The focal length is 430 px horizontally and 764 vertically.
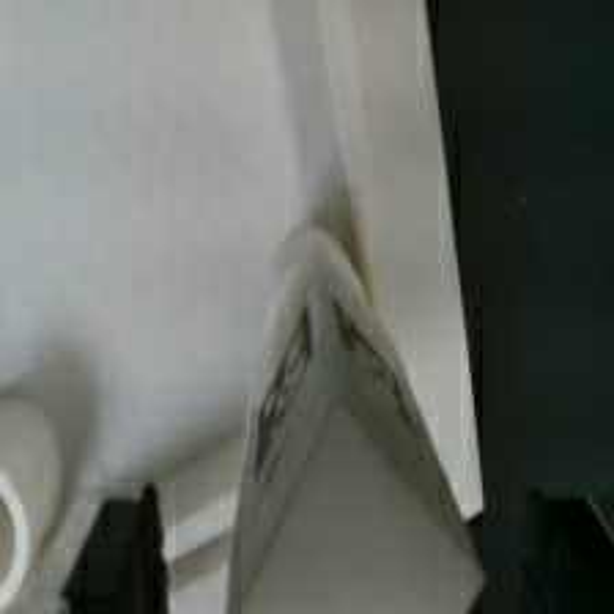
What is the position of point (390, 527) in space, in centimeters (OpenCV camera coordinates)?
(1.2, 2.0, 6.7)

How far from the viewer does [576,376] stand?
0.180 meters

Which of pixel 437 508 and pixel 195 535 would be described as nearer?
pixel 437 508

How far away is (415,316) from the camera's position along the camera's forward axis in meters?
0.140

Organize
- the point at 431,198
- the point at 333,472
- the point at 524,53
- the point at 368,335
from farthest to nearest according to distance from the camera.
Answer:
the point at 524,53, the point at 431,198, the point at 368,335, the point at 333,472

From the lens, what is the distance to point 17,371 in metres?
0.158

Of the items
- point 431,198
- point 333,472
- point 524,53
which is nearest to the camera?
point 333,472

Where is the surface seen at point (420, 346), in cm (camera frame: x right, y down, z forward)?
(3.6, 0.8, 14.2)

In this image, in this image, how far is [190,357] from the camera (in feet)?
0.535

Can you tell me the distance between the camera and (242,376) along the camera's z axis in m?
0.166

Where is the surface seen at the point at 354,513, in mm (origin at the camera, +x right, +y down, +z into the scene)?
(7, 18, 67)

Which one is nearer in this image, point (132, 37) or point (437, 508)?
point (437, 508)

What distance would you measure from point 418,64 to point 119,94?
99mm

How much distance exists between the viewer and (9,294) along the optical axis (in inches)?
6.08

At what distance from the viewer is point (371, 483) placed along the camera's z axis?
0.066 metres

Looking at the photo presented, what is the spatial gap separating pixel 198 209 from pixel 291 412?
89 mm

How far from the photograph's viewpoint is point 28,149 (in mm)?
148

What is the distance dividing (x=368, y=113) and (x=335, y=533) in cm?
8.2

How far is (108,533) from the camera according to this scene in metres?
0.075

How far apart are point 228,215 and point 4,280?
0.080m

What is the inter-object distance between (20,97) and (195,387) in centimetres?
8.1

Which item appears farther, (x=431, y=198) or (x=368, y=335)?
(x=431, y=198)

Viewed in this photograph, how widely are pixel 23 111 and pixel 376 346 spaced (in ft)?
0.418
